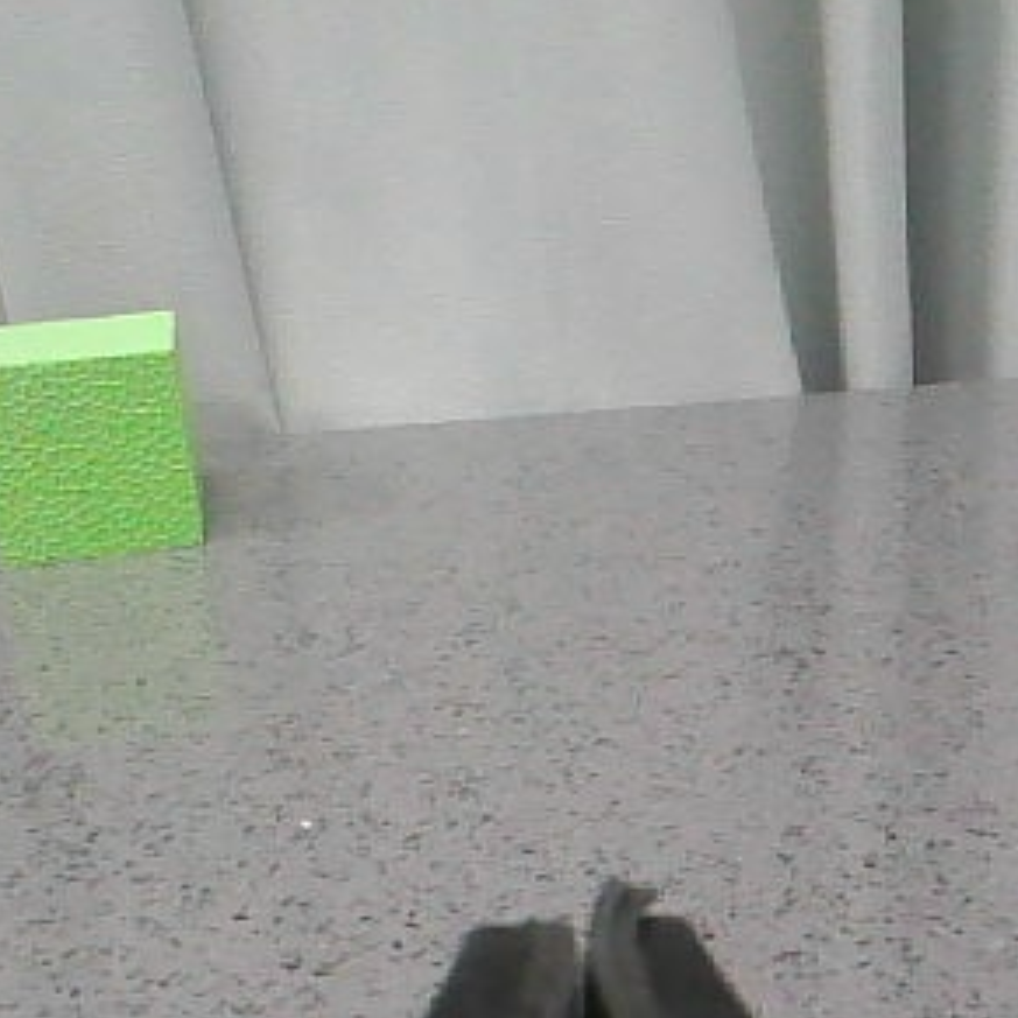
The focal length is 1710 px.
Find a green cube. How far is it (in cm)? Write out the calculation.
Location: (78, 435)
Edge pixels: (64, 324), (97, 559)
Span in pixels = sqrt((97 - 64)^2 + (559 - 324)^2) = 237 px
True span ≈ 7.1 cm
Distance = focal length * true span / span in pixels = 1710 * 7.1 / 237 = 51.2 cm
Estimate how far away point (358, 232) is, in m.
0.613
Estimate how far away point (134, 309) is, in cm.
61.5
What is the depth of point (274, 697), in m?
0.405
